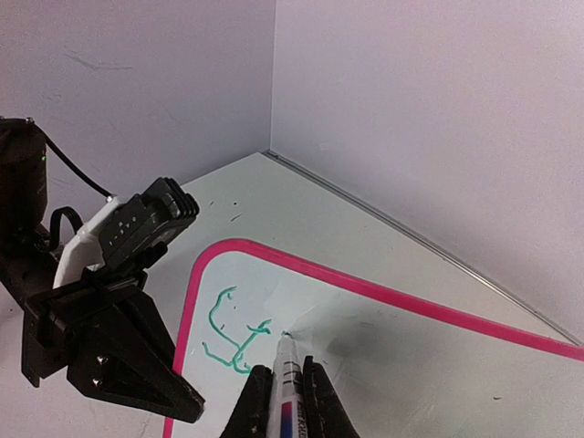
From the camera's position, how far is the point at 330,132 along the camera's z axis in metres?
0.637

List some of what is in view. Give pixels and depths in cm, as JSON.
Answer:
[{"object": "slim white marker", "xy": [284, 354], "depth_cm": 10.2}]

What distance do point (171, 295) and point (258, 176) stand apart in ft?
1.097

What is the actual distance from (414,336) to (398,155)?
47.0cm

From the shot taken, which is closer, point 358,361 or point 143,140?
point 358,361

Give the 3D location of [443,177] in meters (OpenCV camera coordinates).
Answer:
(0.270, -0.072, 0.488)

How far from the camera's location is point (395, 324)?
128 mm

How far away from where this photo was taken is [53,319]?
127 millimetres

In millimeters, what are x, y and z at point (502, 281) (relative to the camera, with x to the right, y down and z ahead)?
(388, 111, 466)

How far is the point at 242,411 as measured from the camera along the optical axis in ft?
0.216

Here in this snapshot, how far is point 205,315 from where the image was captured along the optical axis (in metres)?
0.155

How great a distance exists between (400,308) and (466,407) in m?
0.066

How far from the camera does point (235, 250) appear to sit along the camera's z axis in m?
0.149

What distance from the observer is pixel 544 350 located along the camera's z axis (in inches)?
4.17

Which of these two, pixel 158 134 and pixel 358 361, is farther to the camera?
pixel 158 134

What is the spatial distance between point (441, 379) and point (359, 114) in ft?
1.719

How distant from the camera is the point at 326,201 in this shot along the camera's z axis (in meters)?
0.608

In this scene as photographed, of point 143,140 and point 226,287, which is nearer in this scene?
point 226,287
